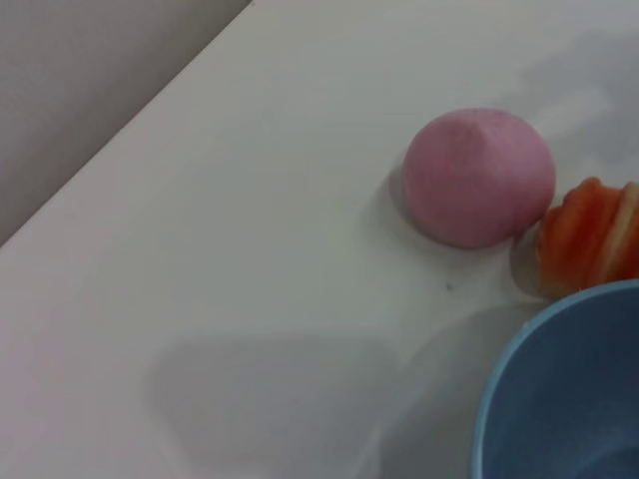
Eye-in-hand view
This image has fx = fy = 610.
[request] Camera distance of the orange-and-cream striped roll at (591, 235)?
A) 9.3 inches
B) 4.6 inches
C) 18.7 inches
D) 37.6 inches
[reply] A)
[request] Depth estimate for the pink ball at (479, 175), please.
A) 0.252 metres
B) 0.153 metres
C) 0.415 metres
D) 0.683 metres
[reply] A)
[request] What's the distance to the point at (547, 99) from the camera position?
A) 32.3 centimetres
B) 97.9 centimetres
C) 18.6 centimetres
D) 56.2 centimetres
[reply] A)
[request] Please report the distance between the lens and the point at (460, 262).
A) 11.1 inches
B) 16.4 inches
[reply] A)
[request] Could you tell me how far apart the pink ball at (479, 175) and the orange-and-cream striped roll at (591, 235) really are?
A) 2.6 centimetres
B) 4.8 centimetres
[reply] B)
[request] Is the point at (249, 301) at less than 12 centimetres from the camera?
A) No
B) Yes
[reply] A)
